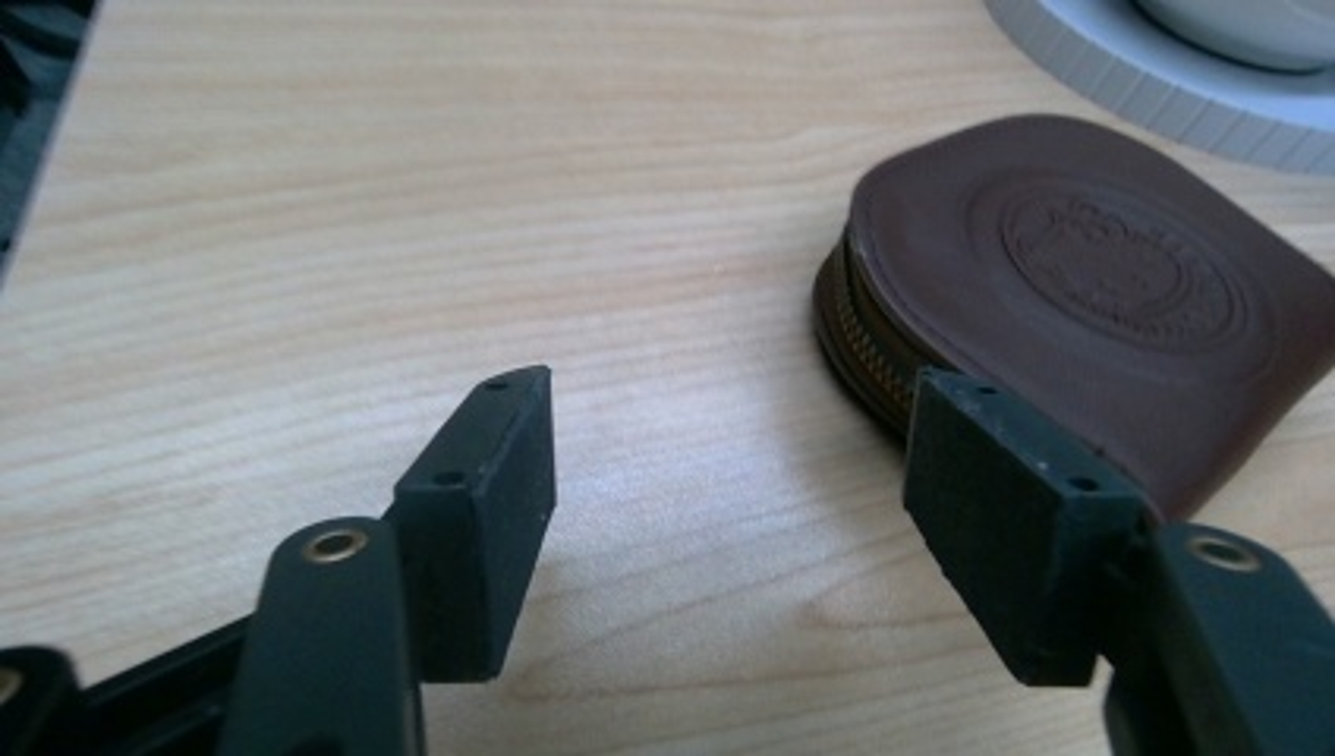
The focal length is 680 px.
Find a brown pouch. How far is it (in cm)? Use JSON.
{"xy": [1043, 266], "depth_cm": 13.3}
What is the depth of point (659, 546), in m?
0.123
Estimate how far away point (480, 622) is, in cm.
7.0
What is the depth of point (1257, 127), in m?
0.212
